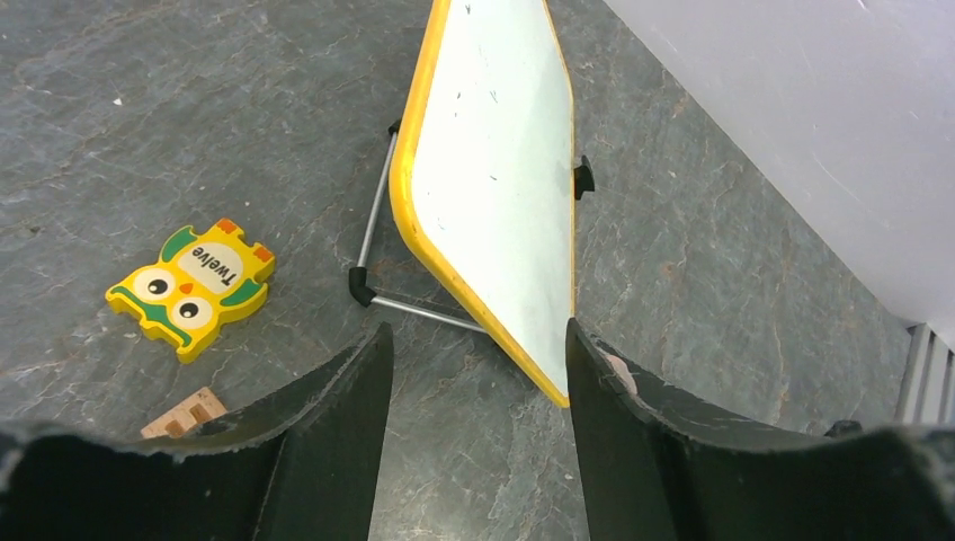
<question>How much more forward travel do the fingers need to be level with the small yellow-green toy located at column 190, row 293?
[a] 12 centimetres
[b] 2 centimetres
[c] 7 centimetres
[d] 4 centimetres</question>
<answer>c</answer>
<question>Along the gripper's pointing direction, how far is the fingertip plane from the whiteboard located at column 482, row 163?
[a] 9 centimetres
[b] 15 centimetres</question>
<answer>a</answer>
<question>What's the lateral misalignment of the small yellow-green toy located at column 190, row 293 relative to the jaws?
[a] 15 centimetres to the left
[b] 15 centimetres to the right</question>
<answer>a</answer>
